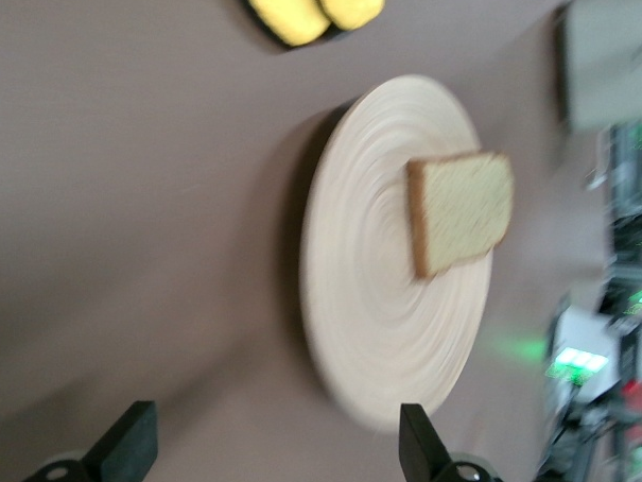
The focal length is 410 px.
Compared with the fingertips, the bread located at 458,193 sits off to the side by 16.0 cm to the right.
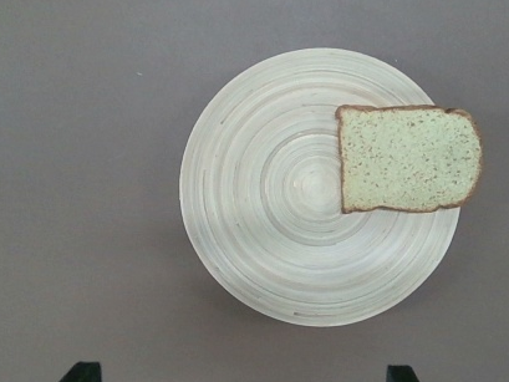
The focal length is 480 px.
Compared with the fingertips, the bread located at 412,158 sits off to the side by 14.8 cm to the right.
